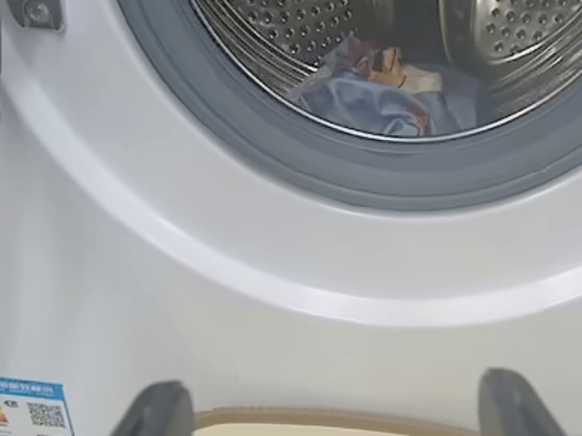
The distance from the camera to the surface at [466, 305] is 46 centimeters.
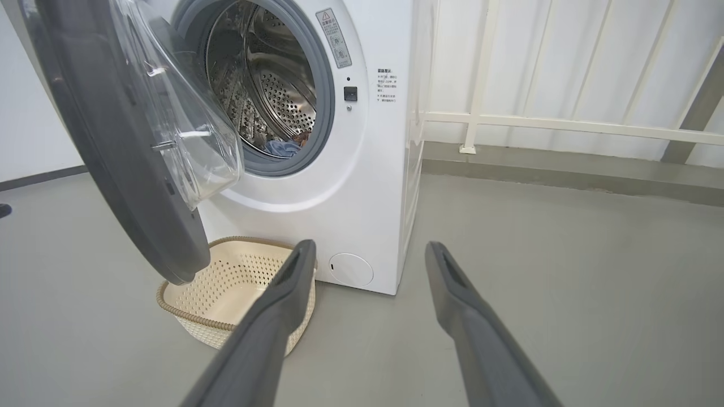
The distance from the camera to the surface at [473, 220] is 91 centimeters.
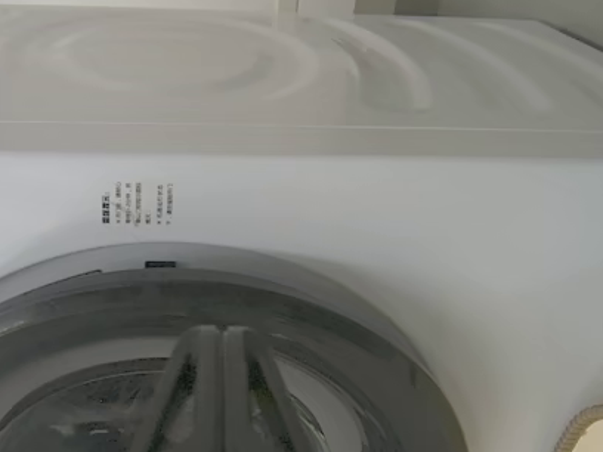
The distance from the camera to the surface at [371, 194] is 46 centimeters.
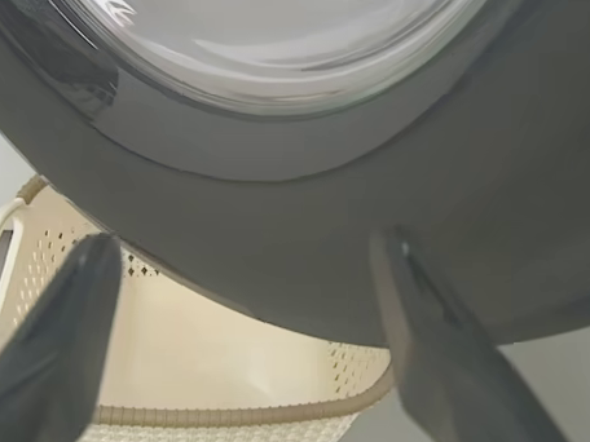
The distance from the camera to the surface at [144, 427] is 38 centimeters.
